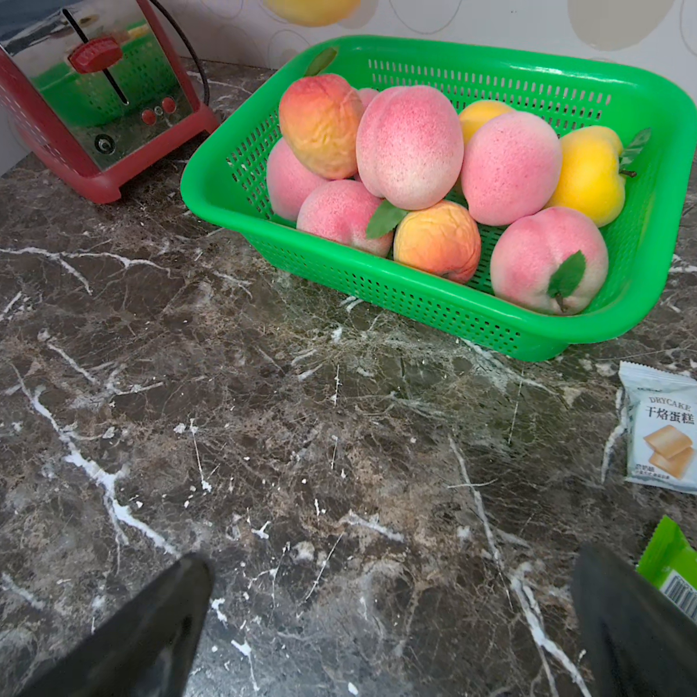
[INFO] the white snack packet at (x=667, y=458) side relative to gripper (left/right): Right.
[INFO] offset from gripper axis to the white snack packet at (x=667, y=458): Right 17.6 centimeters, down 8.8 centimeters.
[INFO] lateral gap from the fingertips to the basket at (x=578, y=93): Right 15.8 centimeters.
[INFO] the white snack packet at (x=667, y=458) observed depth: 25.5 centimeters.
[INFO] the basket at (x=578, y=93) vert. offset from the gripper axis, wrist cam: Up 12.0 centimeters.
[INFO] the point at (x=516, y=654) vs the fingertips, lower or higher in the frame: Lower.
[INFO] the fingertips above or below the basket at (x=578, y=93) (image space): Below.
